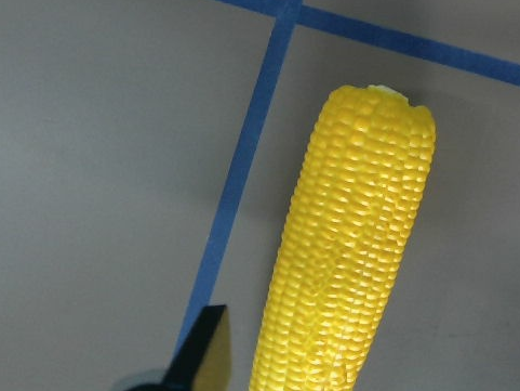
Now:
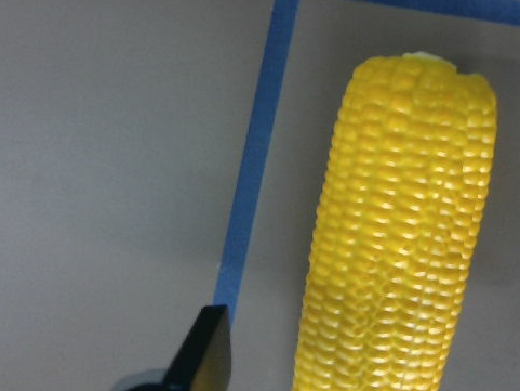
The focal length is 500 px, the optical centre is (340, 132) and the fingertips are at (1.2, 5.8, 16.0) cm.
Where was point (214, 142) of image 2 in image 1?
[213, 136]
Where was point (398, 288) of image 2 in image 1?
[346, 262]
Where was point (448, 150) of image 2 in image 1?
[392, 162]
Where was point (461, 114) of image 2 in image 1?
[405, 136]
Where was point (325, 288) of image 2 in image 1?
[292, 258]
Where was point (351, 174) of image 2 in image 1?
[320, 174]
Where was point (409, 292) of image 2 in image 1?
[354, 266]
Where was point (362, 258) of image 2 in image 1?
[321, 237]
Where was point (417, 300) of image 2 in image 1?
[360, 272]
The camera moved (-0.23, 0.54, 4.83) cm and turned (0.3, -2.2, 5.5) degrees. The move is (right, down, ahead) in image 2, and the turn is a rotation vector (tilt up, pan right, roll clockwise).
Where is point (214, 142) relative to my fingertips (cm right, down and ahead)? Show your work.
Match in image 1: (213, 136)
Lens distortion: small
Corrected for the turn = (213, 136) rotated by (-0.3, 2.2, -5.5) degrees = (234, 150)
Disparity in x = 234 - 214 = 20 px
Pixels from centre = 234 - 340 = -106 px
Depth = (focal length * move right - pixels from centre * move ahead) / disparity = (500 * (-0.23) - (-106) * 4.83) / 20 = (-115 - (-511.98)) / 20 = 396.98 / 20 = 19.8 cm
Right of the camera = (x - centre x) * depth / focal length = (214 - 340) * 19.8 / 500 = -5.0 cm
Down from the camera = (y - centre y) * depth / focal length = (142 - 132) * 19.8 / 500 = 0.4 cm
From the fingertips = (right, down, depth) - fingertips = (-5.0, 0.4, 19.8) - (1.2, 5.8, 16.0) = (-6.2, -5.4, 3.8) cm
Between the fingers? no
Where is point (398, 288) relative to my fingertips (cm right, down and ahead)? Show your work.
Match in image 1: (346, 262)
Lens distortion: small
Corrected for the turn = (346, 262) rotated by (-0.3, 2.2, -5.5) degrees = (378, 263)
Disparity in y = 263 - 288 = -25 px
Pixels from centre = 263 - 132 = 131 px
Depth = (focal length * move down - pixels from centre * move ahead) / disparity = (500 * 0.54 - 131 * 4.83) / (-25) = (270 - 632.73) / (-25) = -362.73 / (-25) = 14.5 cm
Right of the camera = (x - centre x) * depth / focal length = (398 - 340) * 14.5 / 500 = 1.7 cm
Down from the camera = (y - centre y) * depth / focal length = (288 - 132) * 14.5 / 500 = 4.5 cm
From the fingertips = (right, down, depth) - fingertips = (1.7, 4.5, 14.5) - (1.2, 5.8, 16.0) = (0.5, -1.3, -1.5) cm
Between the fingers? maybe
